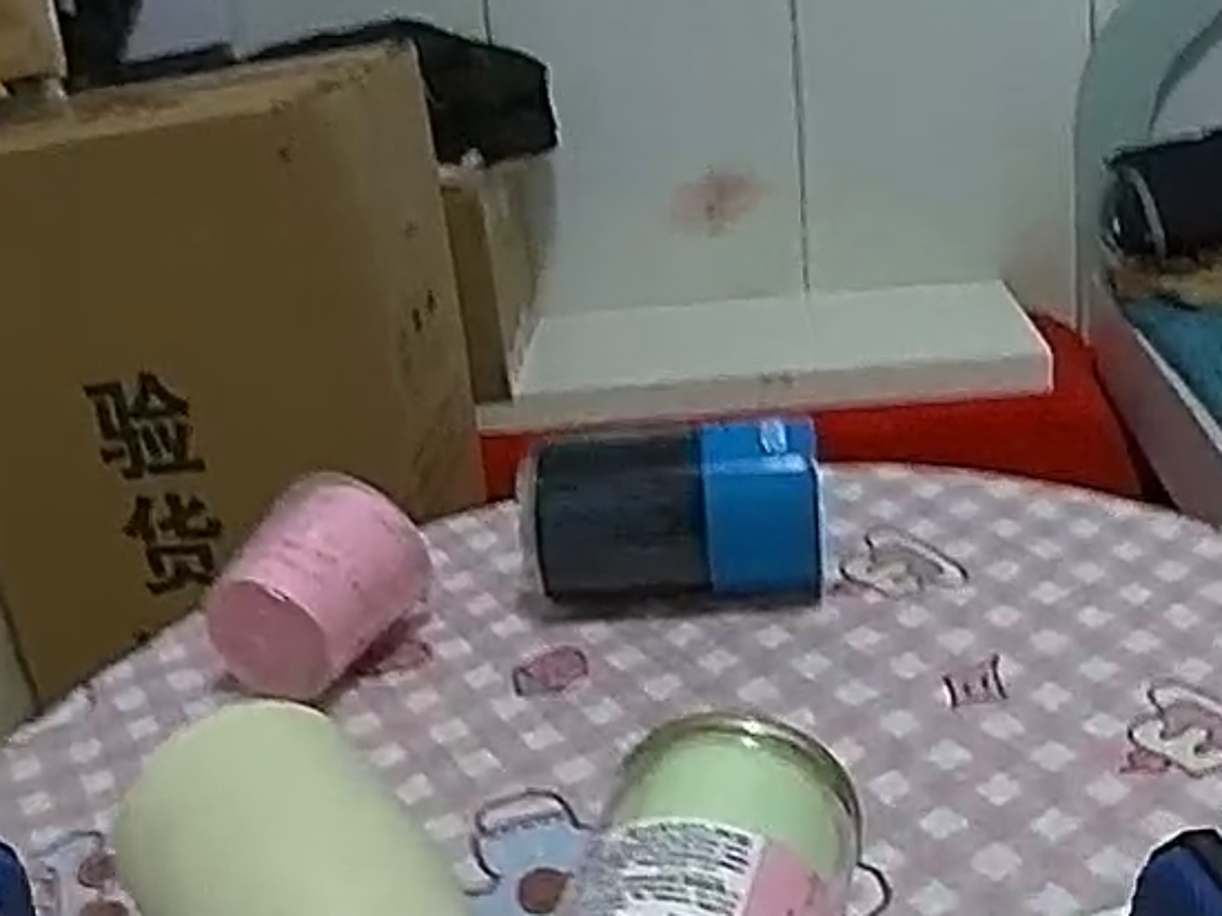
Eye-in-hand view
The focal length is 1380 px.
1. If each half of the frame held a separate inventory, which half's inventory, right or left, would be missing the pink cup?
right
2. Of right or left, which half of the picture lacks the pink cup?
right
